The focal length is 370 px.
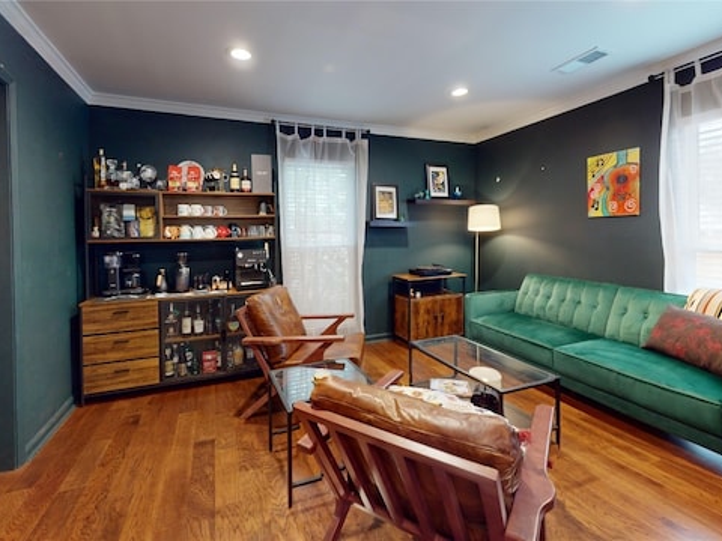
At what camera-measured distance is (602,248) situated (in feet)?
11.4

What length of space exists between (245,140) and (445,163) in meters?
2.44

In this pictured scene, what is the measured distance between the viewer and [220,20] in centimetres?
217

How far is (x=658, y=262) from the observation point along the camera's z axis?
121 inches

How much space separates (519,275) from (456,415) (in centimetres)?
366

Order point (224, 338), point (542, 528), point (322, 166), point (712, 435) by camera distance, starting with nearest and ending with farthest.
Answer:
point (542, 528)
point (712, 435)
point (224, 338)
point (322, 166)

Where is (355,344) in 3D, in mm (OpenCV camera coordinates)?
(-50, 563, 2829)

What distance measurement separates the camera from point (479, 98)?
357 cm

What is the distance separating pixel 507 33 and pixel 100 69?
2.92m

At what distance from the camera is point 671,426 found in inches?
83.6

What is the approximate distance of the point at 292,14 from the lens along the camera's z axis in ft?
7.03

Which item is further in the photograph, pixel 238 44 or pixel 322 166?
pixel 322 166

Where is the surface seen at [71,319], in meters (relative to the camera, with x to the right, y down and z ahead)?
(-2.25, 0.38, 2.80)

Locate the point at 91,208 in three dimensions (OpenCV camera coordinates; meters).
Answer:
(-2.22, -0.51, 2.97)

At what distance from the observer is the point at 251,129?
148 inches

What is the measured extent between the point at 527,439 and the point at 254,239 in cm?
286

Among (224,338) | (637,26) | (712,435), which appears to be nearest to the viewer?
(712,435)

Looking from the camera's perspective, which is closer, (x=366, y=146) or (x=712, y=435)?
(x=712, y=435)

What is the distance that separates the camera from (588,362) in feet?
8.37

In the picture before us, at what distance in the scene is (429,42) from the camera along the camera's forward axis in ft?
8.27

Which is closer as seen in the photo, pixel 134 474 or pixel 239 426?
pixel 134 474

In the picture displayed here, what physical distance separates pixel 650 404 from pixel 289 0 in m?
3.03

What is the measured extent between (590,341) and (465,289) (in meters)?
1.96
